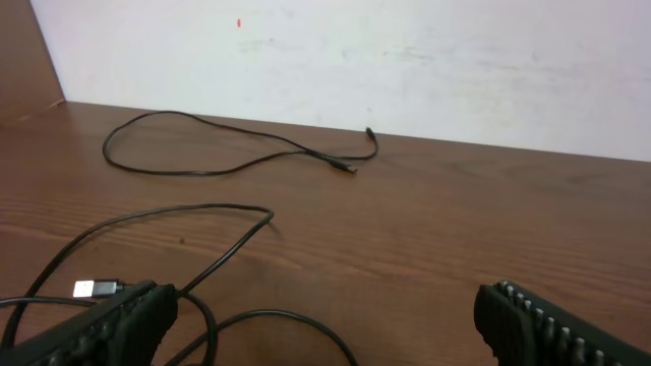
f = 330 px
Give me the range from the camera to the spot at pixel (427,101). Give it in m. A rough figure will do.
Approx. 0.57 meters
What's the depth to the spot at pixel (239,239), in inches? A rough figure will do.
Approx. 14 inches
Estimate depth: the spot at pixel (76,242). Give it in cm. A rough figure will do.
Approx. 33 centimeters
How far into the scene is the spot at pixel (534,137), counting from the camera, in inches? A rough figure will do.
Approx. 23 inches
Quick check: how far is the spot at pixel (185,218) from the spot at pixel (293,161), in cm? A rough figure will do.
Approx. 18 centimeters
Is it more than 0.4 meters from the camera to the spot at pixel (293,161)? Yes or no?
Yes
